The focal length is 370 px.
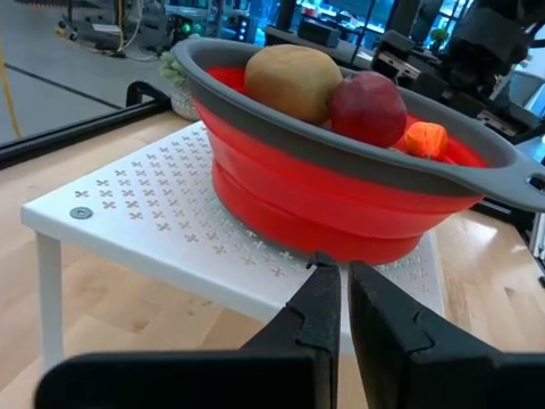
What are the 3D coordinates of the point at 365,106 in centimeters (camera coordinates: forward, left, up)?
(20.6, -5.3, 5.6)

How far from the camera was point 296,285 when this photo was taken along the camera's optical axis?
19.0 centimetres

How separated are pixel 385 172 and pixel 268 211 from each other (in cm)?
7.3

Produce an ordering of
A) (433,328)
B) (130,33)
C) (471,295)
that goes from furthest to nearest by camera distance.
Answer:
1. (130,33)
2. (471,295)
3. (433,328)

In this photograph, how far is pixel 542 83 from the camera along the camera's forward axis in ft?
10.045

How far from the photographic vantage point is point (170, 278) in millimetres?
192

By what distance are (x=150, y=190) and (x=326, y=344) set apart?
19.4 centimetres

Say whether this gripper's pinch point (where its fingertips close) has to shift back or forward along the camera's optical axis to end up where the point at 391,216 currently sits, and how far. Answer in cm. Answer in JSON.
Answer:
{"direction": "forward", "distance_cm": 5.3}

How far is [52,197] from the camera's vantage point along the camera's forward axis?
0.671 feet

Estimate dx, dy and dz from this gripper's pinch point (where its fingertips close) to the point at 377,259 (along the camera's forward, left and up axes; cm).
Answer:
(8.9, -3.7, -1.0)

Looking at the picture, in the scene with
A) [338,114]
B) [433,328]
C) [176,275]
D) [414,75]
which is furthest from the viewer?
[414,75]

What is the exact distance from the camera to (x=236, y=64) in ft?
0.874

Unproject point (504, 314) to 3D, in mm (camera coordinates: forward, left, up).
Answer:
(436, -294, -139)

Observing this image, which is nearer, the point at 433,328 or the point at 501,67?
the point at 433,328

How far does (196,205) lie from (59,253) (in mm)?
82

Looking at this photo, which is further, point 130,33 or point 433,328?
point 130,33

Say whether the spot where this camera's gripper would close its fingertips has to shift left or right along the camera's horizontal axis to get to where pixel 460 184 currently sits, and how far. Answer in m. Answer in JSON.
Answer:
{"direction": "right", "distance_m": 0.051}

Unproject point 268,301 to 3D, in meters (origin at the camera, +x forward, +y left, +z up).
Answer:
(0.180, 0.002, -0.047)

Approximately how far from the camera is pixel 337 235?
0.183 m

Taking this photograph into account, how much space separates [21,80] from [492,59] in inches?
142.20

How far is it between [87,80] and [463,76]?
3770 mm

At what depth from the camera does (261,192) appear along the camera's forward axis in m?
0.186

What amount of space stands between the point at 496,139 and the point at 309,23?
111.7 cm

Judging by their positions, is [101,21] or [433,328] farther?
[101,21]

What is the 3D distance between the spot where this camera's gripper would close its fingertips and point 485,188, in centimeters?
7.0

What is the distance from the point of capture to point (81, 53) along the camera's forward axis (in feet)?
13.543

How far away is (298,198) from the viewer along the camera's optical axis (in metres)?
0.172
